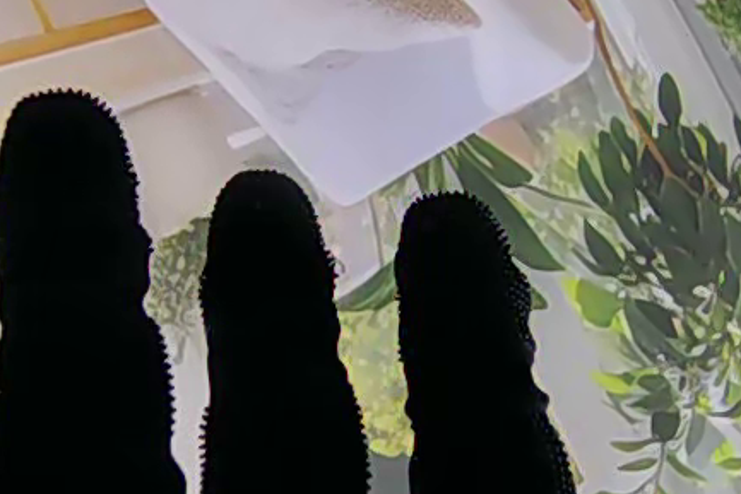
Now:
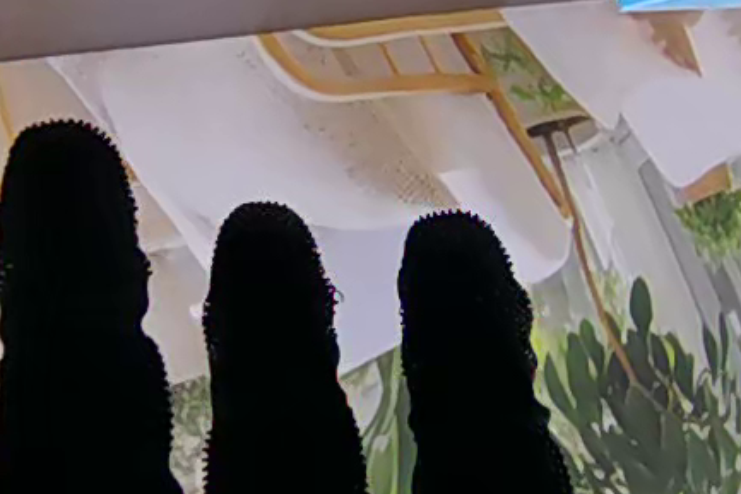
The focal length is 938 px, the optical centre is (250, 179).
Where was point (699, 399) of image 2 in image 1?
[734, 184]
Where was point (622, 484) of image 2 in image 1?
[663, 268]
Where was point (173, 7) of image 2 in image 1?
out of view
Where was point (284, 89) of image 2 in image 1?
out of view
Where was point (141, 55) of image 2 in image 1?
out of view
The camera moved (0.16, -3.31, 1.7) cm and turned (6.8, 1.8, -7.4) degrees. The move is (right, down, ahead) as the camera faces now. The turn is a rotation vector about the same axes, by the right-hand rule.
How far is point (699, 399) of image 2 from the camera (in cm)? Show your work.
Same point in image 1: (734, 184)
Lens distortion: small
Corrected for the turn = (734, 184) rotated by (-6.8, -1.8, 7.4) degrees = (691, 355)
Disparity in y = 355 - 399 = -44 px
Pixels from centre = 355 - 179 = 176 px
Depth = (focal length × move down - pixels from centre × move ahead) / disparity = (938 × (-3.31) - 176 × 1.7) / (-44) = (-3104.78 - 299.2) / (-44) = -3403.98 / (-44) = 77.4 cm
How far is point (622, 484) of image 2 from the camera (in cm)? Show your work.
Same point in image 1: (663, 268)
Lens distortion: small
Corrected for the turn = (663, 268) rotated by (-6.8, -1.8, 7.4) degrees = (615, 431)
Disparity in y = 431 - 484 = -53 px
Pixels from centre = 431 - 179 = 252 px
Depth = (focal length × move down - pixels from centre × move ahead) / disparity = (938 × (-3.31) - 252 × 1.7) / (-53) = (-3104.78 - 428.4) / (-53) = -3533.18 / (-53) = 66.7 cm
